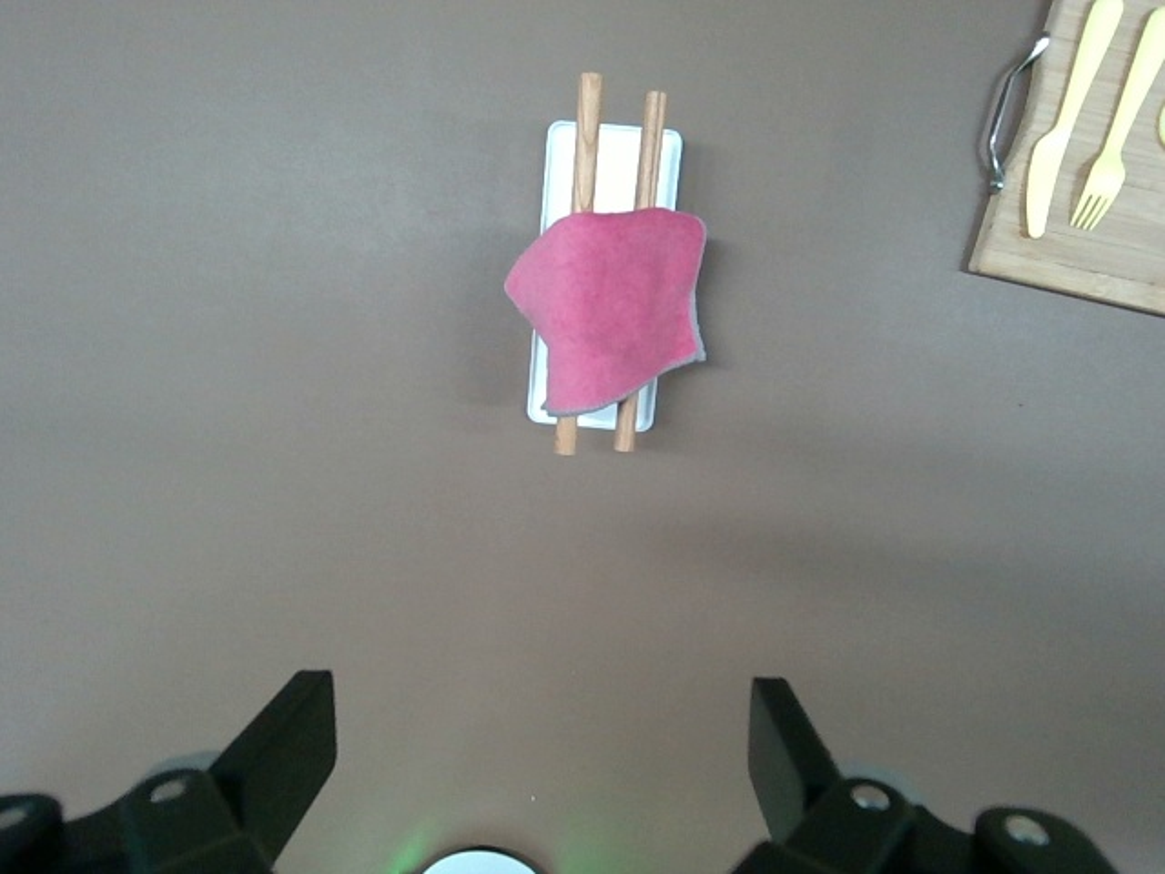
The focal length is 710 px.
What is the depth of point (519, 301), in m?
0.483
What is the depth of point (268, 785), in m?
0.120
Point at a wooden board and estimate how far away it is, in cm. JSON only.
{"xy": [1114, 263], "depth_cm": 55.6}
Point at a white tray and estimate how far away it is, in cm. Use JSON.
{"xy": [616, 137], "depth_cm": 55.1}
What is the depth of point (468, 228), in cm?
57.5
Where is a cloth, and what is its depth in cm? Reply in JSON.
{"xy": [605, 286], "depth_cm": 45.5}
